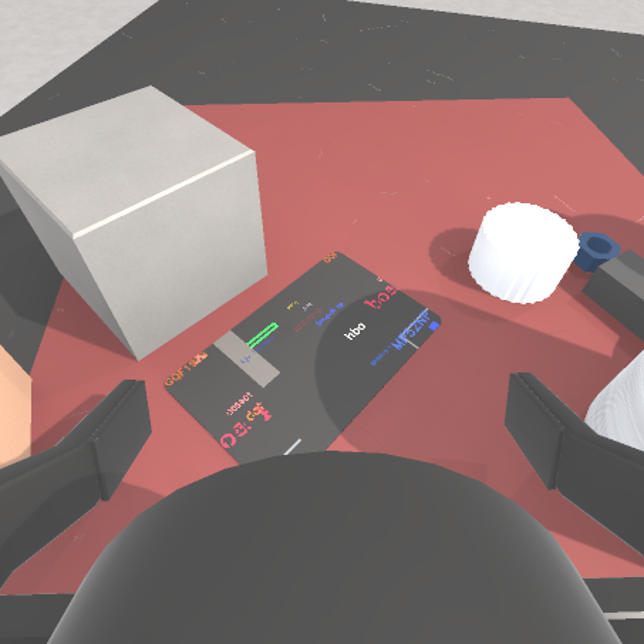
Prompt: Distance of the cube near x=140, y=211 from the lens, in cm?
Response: 11.9 cm.

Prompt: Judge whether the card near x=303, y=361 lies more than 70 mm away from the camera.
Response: Yes.

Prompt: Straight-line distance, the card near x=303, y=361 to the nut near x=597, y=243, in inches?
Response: 5.4 in.

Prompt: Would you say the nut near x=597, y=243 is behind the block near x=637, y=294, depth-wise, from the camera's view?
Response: Yes.

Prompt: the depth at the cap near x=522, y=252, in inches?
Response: 6.3 in.

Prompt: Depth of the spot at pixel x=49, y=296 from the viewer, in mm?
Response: 172 mm.

